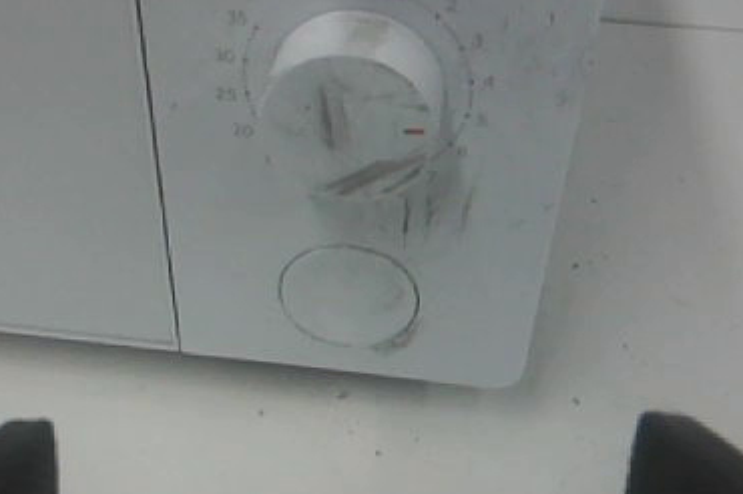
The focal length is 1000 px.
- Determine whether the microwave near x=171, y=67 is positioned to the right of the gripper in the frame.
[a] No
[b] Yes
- a
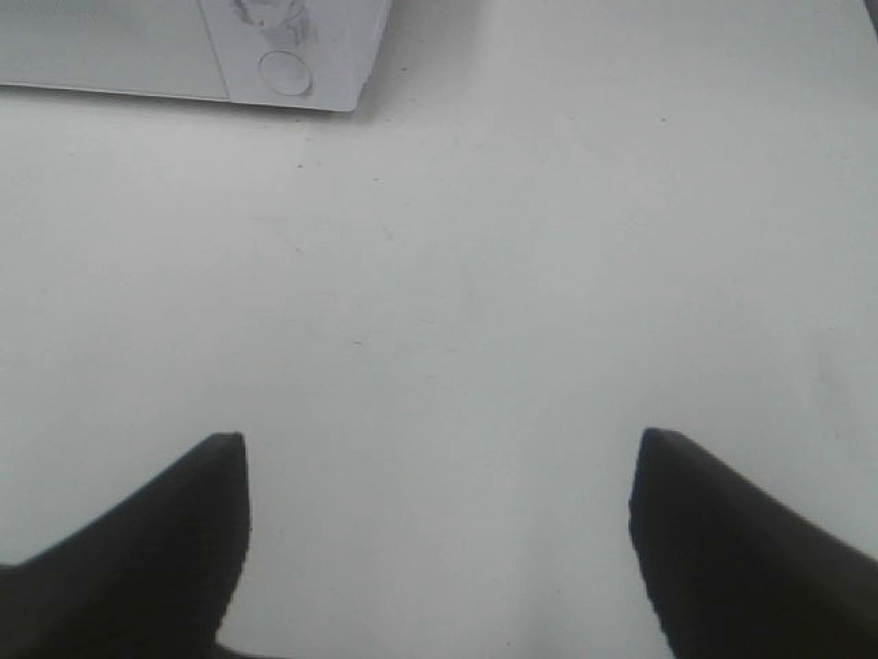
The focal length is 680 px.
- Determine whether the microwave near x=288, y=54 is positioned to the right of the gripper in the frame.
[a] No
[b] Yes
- a
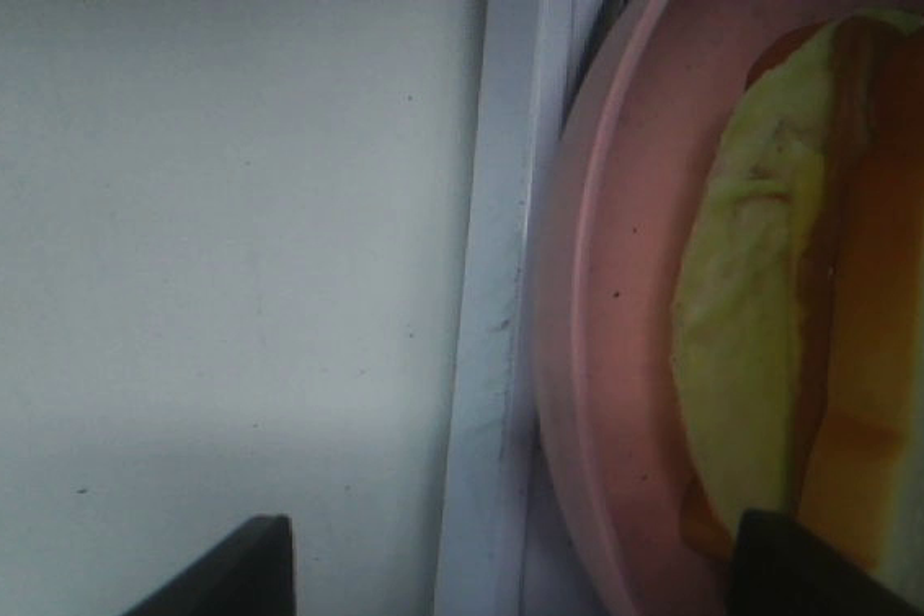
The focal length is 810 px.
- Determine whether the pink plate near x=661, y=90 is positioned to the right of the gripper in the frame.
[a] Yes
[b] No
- a
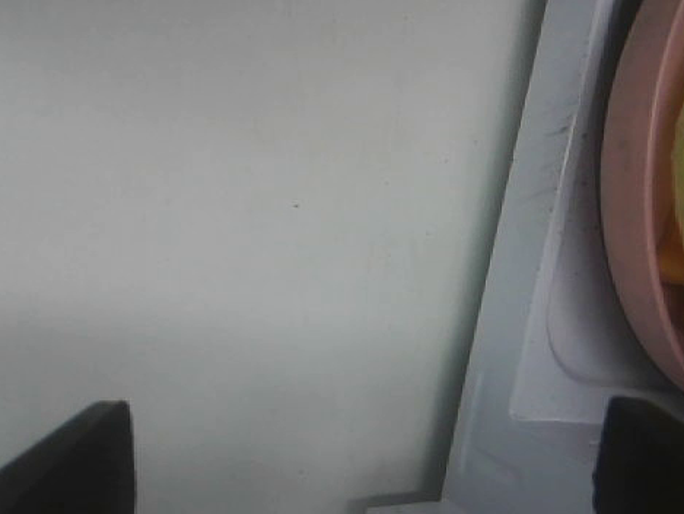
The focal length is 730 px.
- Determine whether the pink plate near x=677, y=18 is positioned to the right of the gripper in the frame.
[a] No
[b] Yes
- b
